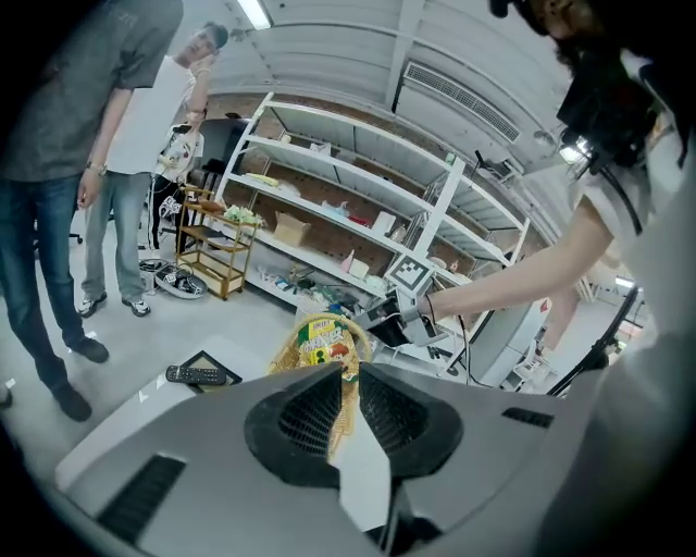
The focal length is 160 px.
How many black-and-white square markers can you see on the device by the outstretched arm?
I can see one black-and-white square marker there.

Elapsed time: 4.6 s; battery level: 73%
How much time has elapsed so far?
4.6 seconds

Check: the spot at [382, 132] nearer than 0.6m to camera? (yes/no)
No

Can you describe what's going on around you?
I'm in a bright indoor workspace with long white shelves holding assorted items against a brick wall. People are standing on the left, and someone on the right is reaching an arm forward with a device at the hand. In front of my gripper there's a woven basket with colourful packets, and a remote lies on the white surface nearby.

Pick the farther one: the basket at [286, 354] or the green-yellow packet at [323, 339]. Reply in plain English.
Of the basket at [286, 354] and the green-yellow packet at [323, 339], the more distant from the viewpoint is the basket.

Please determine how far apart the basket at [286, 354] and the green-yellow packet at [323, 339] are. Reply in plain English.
Between the basket at [286, 354] and the green-yellow packet at [323, 339], the distance is 0.11m.

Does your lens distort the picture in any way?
Yes, it's a wide fisheye view that bends straight lines and darkens the corners.

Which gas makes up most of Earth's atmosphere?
Nitrogen

